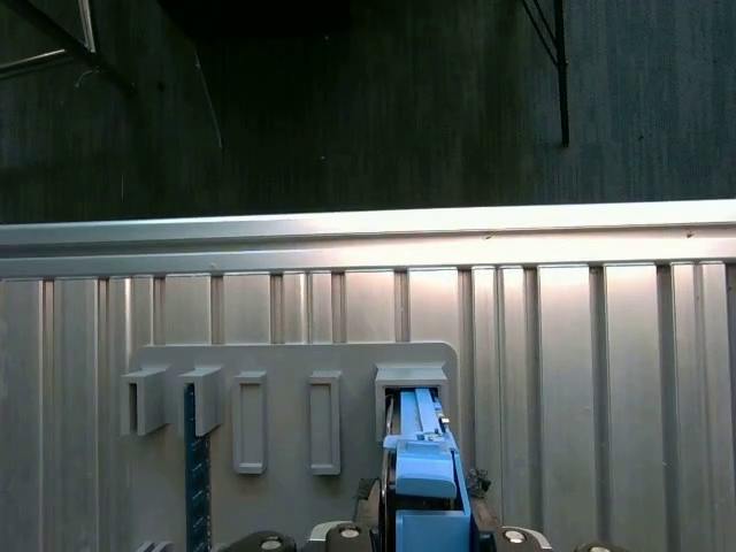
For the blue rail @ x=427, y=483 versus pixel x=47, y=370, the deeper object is pixel x=47, y=370.
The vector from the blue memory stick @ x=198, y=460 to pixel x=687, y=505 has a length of 295 mm.
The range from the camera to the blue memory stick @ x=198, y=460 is 267 mm.
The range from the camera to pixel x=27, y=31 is 1134 mm.
